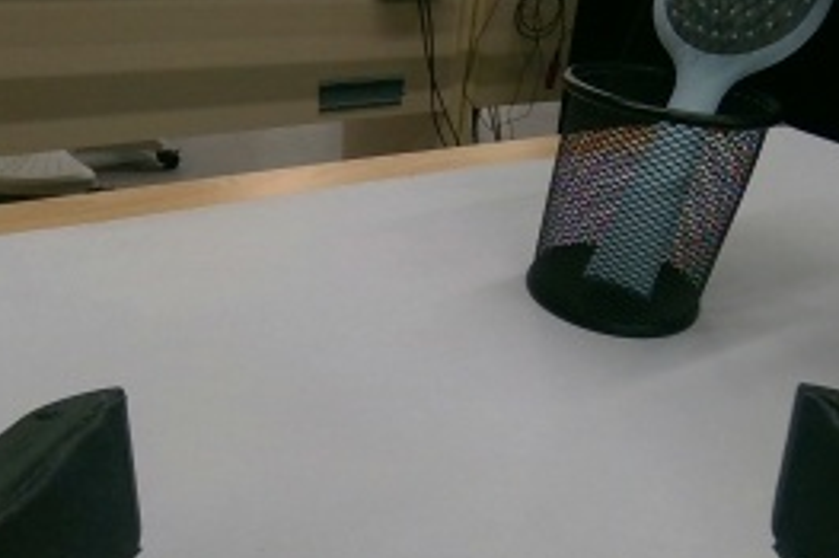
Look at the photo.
The breadth of the cup at [655, 164] is about 0.08 meters.
The photo places the cup at [655, 164] at a depth of 0.27 meters.
